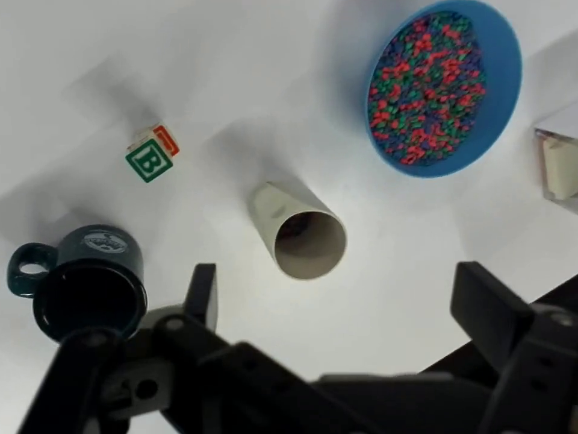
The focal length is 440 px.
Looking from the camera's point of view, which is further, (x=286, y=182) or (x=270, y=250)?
(x=286, y=182)

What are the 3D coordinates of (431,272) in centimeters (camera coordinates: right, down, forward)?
(19.9, 7.8, 63.8)

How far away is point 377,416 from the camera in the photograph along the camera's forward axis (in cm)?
8.6

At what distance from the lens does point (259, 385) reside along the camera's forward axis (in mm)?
85

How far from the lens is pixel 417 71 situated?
19.18 inches

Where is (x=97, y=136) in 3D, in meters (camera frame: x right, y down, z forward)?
(-0.192, -0.081, 0.430)

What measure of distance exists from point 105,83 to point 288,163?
0.21 metres

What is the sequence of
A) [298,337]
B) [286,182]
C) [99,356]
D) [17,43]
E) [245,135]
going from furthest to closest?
[298,337] > [286,182] > [245,135] > [17,43] > [99,356]

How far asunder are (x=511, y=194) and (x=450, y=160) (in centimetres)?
16.4

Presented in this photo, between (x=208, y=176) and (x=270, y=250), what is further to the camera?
(x=208, y=176)

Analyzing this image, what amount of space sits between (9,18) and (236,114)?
0.22 meters

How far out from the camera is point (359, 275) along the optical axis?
0.60 metres

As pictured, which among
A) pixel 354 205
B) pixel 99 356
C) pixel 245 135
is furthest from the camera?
pixel 354 205

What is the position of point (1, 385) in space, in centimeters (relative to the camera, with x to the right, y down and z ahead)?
(-35.1, 20.6, 51.4)

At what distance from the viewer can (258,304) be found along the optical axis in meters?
0.58

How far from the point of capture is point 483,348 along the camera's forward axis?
14.5 cm

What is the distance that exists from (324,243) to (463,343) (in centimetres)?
38.2

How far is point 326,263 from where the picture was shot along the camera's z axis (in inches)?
17.84

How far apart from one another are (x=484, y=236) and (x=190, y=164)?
421mm

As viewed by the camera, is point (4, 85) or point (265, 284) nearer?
point (4, 85)

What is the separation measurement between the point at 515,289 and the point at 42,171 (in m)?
0.67

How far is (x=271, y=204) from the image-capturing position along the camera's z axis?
1.430 feet

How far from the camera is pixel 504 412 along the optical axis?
0.08m
